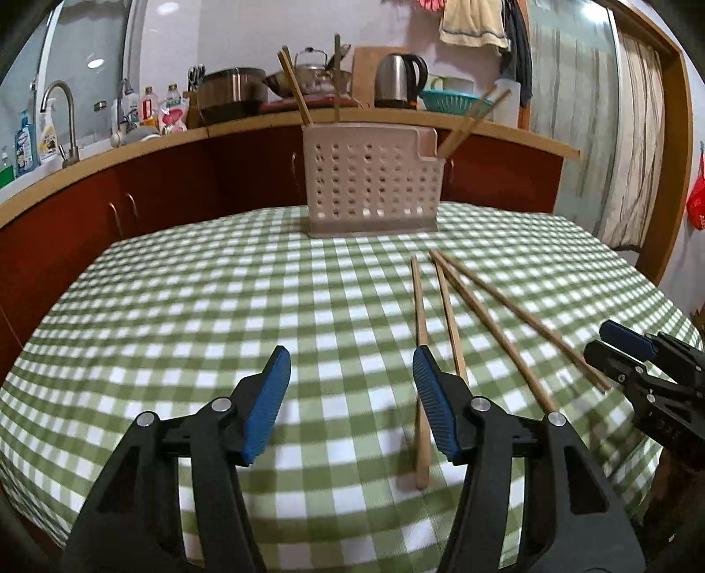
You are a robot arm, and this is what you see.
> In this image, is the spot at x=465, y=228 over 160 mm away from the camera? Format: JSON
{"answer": true}
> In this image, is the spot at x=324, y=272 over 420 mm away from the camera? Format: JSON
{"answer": false}
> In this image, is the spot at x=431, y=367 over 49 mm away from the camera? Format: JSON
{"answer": true}
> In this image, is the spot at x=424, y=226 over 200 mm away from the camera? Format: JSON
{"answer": true}
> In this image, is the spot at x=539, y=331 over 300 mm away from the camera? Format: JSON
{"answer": false}
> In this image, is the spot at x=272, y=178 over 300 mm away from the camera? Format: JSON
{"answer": true}
